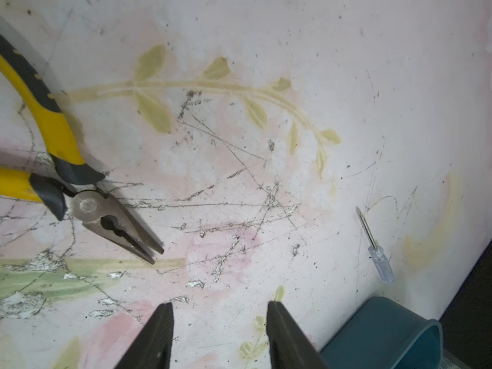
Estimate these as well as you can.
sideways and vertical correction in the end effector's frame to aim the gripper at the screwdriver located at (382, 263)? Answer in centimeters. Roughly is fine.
It's 23 cm right and 13 cm down.
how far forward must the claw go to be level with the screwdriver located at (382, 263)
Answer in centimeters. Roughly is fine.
17 cm forward.
